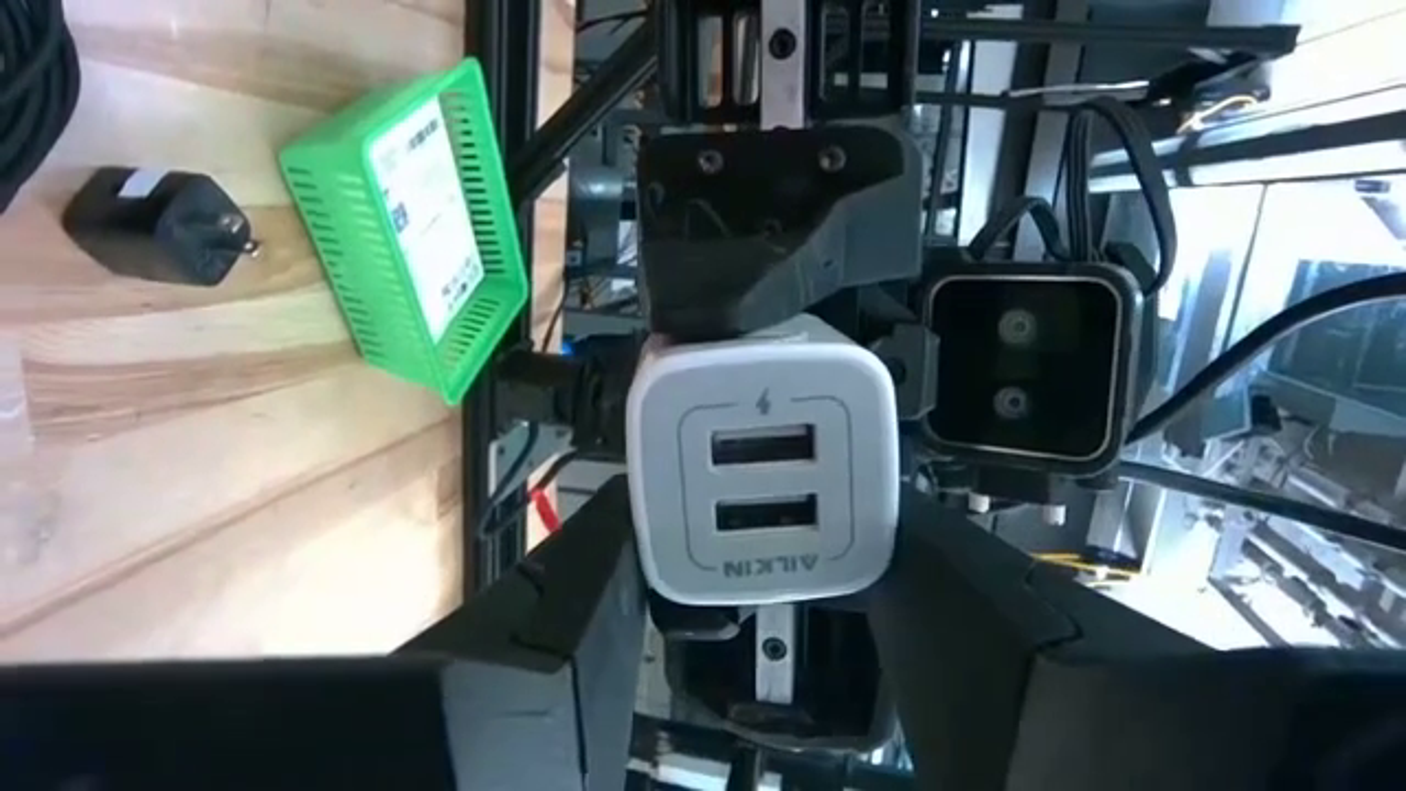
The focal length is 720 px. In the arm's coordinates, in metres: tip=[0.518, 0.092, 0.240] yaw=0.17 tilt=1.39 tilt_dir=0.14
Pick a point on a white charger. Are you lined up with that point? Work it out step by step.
White charger: at (763, 488)
Spot straight below the gripper: left of the image
Gap right in the image ≈ -0.021 m (measured parallel to the ground, though from here the point appears right of the landing spot)
Gap up in the image ≈ 0.015 m
Image right, in the arm's axes = (cos(yaw), sin(yaw)) = (cos(0.17), sin(0.17)) = (0.986, 0.169)
Image up, in the arm's axes = (-sin(yaw), cos(yaw)) = (-0.169, 0.986)
Move = gap right × image right + gap up × image up = -0.021 × (0.986, 0.169) + 0.015 × (-0.169, 0.986) = (-0.023, 0.011) m
Goal = tip + move = (0.518, 0.092) + (-0.023, 0.011) = (0.495, 0.103) m
Distance to move = √((-0.023)² + 0.011²) = 0.025 m
Lined up (within 0.02 m)? 0.025 ≥ 0.02, so no
